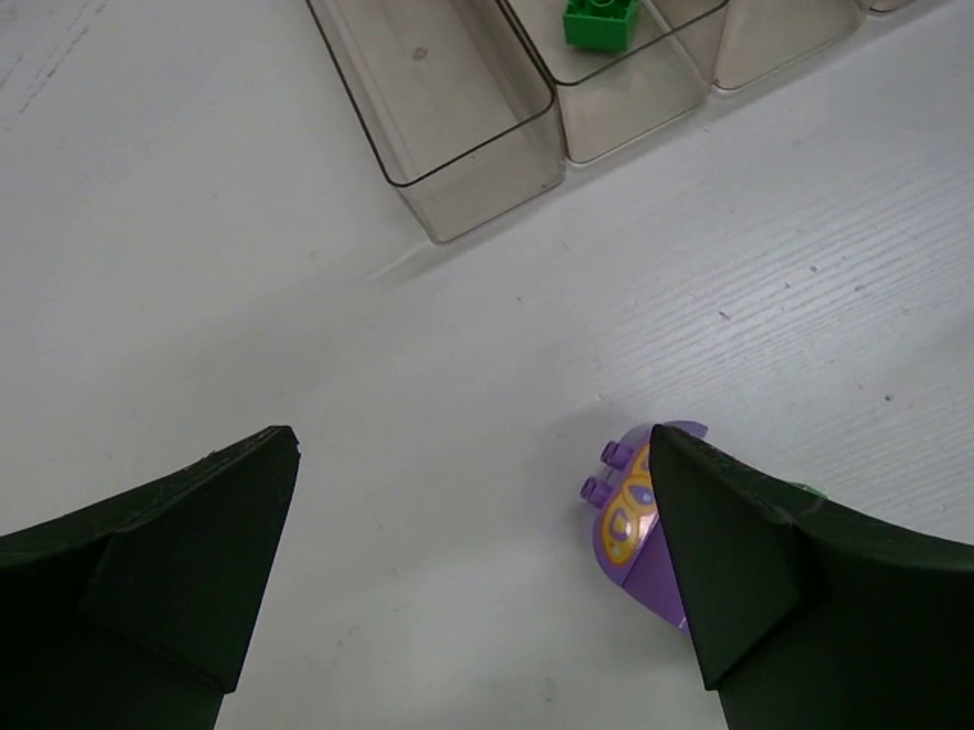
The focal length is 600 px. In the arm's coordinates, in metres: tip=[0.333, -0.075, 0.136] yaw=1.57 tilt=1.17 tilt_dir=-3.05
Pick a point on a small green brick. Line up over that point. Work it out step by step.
Small green brick: pixel (597, 23)
Where the gripper would land: (539, 482)
Offset right in the picture: about 0.040 m
Offset up in the picture: about 0.212 m
Picture right, in the arm's axes = (cos(yaw), sin(yaw)) = (cos(1.57), sin(1.57)) = (0.001, 1.000)
Picture up, in the arm's axes = (-sin(yaw), cos(yaw)) = (-1.000, 0.001)
Move = offset right * picture right + offset up * picture up = 0.040 * (0.001, 1.000) + 0.212 * (-1.000, 0.001) = (-0.212, 0.040) m
Target = tip + move = (0.333, -0.075) + (-0.212, 0.040) = (0.121, -0.035) m
Distance to move = sqrt((-0.212)^2 + 0.040^2) = 0.216 m
Lined up before the move (within 0.02 m)? 0.216 >= 0.02, so no
